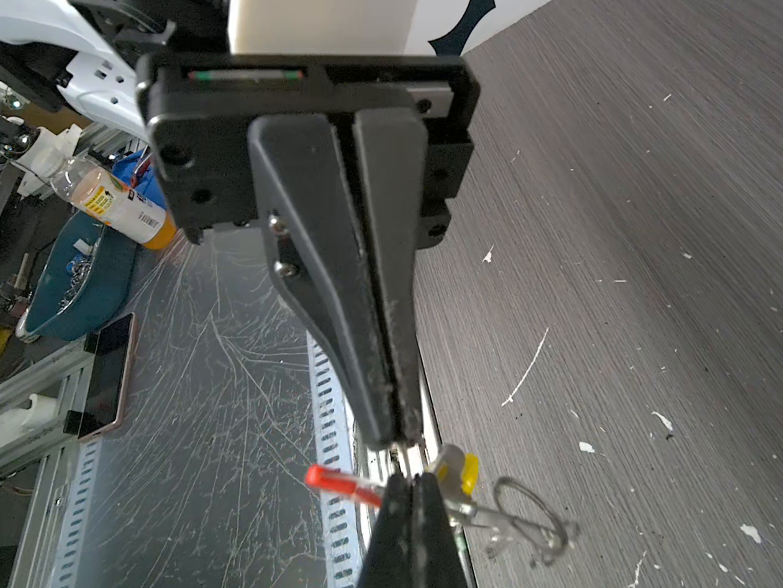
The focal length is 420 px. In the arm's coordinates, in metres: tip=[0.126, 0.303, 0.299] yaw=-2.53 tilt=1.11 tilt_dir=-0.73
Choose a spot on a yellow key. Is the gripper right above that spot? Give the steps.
Yellow key: at (459, 472)
Going straight down, the gripper lands at: (569, 535)
Offset right in the picture ≈ 0.008 m (as if seen from straight overhead; perspective puts the point's pixel left of the landing spot)
Offset up in the picture ≈ 0.005 m
Picture right, in the arm's axes = (cos(yaw), sin(yaw)) = (cos(-2.53), sin(-2.53)) = (-0.819, -0.574)
Picture up, in the arm's axes = (-sin(yaw), cos(yaw)) = (0.574, -0.819)
Move = offset right × picture right + offset up × picture up = 0.008 × (-0.819, -0.574) + 0.005 × (0.574, -0.819) = (-0.004, -0.009) m
New position = tip + move = (0.126, 0.303) + (-0.004, -0.009) = (0.122, 0.294) m
Length of the move = √((-0.004)² + (-0.009)²) = 0.010 m
Lined up (within 0.02 m)? 0.010 < 0.02, so yes
